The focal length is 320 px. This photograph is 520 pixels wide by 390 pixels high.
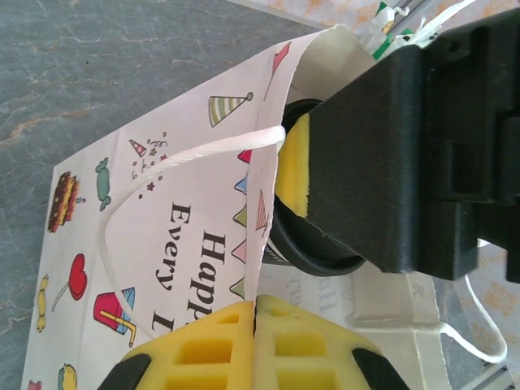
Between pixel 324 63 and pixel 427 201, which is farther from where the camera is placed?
pixel 324 63

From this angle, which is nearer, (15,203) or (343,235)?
(343,235)

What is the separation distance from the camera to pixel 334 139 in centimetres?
9.5

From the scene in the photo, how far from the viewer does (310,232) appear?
0.140 meters

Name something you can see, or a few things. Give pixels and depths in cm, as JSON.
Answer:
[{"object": "black lid", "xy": [312, 252], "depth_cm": 14.3}]

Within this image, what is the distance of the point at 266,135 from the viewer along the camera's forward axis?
90 mm

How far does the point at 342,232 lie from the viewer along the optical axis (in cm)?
9.3

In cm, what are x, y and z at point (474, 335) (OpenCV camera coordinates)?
(39.5, 25.4, 57.3)

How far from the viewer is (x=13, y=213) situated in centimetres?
29.7

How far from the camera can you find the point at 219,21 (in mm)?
522

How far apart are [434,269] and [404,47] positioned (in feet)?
0.186

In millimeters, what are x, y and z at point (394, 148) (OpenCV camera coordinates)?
(35, -12, 80)

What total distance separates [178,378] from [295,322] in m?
0.028

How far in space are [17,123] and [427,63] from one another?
37.9 centimetres

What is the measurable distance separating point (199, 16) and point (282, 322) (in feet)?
1.776

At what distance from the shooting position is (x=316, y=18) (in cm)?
68.6

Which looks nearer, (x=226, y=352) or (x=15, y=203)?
(x=226, y=352)

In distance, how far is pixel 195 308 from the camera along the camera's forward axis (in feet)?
0.382
